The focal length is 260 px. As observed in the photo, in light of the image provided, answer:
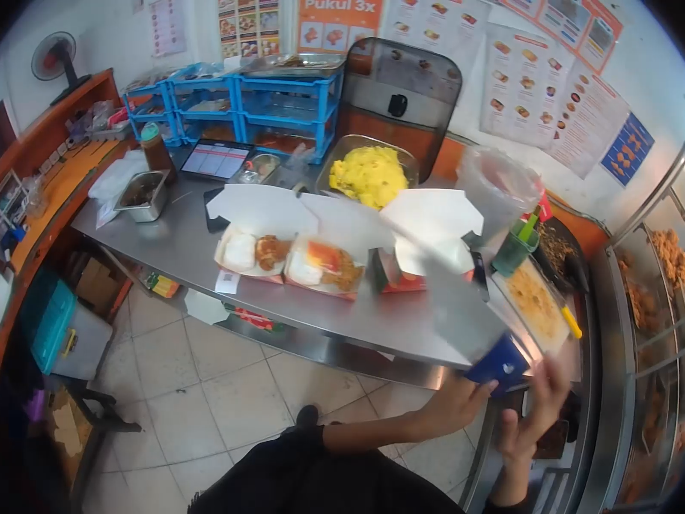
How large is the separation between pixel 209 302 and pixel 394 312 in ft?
3.507

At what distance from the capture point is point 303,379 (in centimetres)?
126.7

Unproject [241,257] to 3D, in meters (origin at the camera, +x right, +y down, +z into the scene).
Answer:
(-0.252, -0.001, 0.624)

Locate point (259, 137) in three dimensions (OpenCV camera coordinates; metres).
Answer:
(-0.325, -0.477, 0.933)

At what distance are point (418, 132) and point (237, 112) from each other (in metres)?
0.639

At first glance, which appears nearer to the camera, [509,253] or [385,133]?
[509,253]

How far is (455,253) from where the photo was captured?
2.071 ft

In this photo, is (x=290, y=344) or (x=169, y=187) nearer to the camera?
(x=169, y=187)

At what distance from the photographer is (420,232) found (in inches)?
24.42

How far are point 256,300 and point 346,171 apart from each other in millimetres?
454

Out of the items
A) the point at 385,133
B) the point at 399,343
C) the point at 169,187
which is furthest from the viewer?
the point at 385,133

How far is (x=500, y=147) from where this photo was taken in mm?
793

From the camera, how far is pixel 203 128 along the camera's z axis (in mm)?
954

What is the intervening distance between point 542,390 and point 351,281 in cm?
48.6

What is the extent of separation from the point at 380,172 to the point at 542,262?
0.667 m

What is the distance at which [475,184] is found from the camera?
25.11 inches

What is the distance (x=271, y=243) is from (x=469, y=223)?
0.498 m

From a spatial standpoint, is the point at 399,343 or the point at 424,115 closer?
the point at 399,343

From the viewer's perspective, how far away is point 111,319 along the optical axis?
120.7 centimetres

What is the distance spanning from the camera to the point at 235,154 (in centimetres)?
81.6

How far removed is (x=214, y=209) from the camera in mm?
595

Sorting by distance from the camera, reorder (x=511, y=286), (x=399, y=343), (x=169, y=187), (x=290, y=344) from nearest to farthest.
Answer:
(x=399, y=343), (x=511, y=286), (x=169, y=187), (x=290, y=344)

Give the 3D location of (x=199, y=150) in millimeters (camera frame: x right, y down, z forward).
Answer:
(-520, -395, 808)
